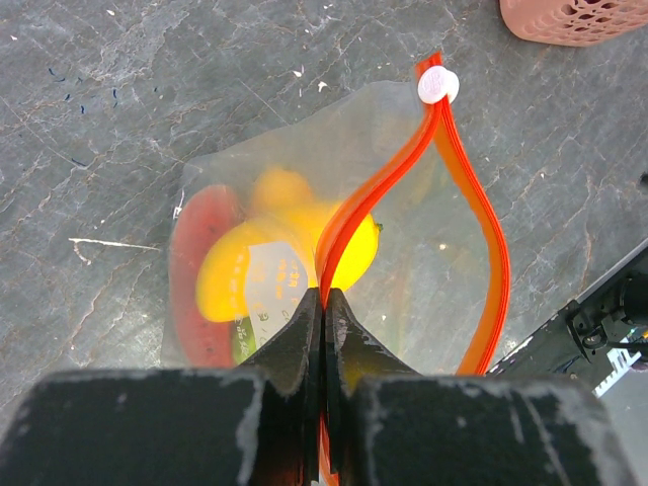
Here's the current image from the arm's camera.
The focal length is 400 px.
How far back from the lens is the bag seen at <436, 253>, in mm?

413

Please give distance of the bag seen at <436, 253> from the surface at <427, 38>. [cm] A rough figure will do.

22

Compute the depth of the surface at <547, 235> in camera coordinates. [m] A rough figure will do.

0.46

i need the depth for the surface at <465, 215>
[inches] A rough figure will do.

17

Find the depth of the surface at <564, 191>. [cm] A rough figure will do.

47

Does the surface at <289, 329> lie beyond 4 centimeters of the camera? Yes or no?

yes

